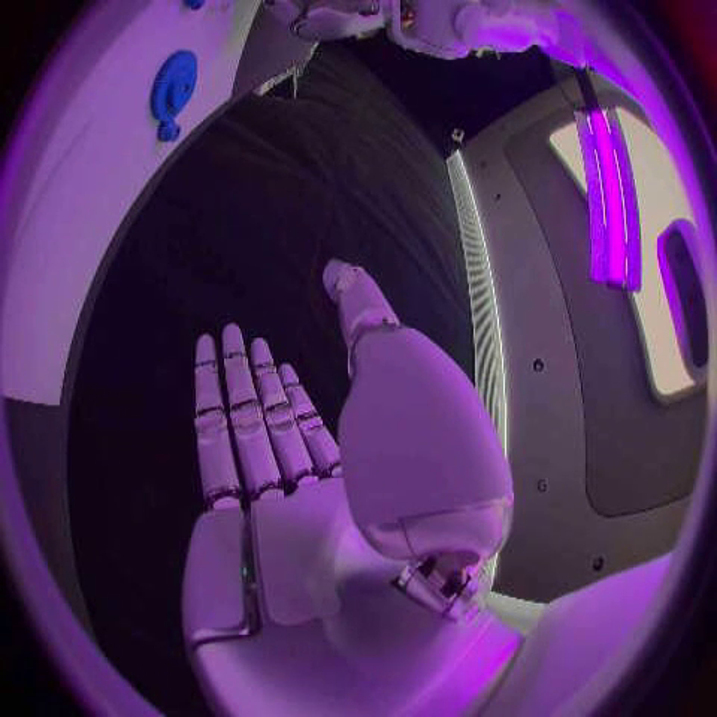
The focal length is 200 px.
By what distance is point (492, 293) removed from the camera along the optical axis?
1.463m

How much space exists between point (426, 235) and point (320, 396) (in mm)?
1029

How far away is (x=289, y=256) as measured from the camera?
589mm

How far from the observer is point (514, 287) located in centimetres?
131.9

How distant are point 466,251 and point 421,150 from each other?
0.880 meters

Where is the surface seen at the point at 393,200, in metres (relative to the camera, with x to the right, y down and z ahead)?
(0.221, -0.690, 0.964)

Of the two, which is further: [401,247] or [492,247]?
[492,247]

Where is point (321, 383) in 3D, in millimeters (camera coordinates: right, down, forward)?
(-94, 60, 600)

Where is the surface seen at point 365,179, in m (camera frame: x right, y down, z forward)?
(0.060, -0.710, 0.855)

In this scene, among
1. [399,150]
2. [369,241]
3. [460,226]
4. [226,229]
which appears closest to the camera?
[226,229]

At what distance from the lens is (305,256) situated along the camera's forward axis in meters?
0.622

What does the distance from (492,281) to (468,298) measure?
43.0cm

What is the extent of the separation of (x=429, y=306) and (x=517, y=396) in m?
0.989

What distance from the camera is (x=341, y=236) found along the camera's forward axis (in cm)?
72.2

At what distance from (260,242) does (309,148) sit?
0.476 m

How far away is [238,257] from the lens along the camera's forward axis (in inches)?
19.34

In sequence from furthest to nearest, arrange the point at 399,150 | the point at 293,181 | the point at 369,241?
the point at 399,150, the point at 369,241, the point at 293,181

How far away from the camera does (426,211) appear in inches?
46.43

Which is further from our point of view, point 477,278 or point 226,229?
point 477,278

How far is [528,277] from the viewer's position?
1227 millimetres

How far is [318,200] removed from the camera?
0.678 meters

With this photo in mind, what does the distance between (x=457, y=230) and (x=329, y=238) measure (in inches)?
54.04

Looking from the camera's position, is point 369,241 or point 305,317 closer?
point 305,317
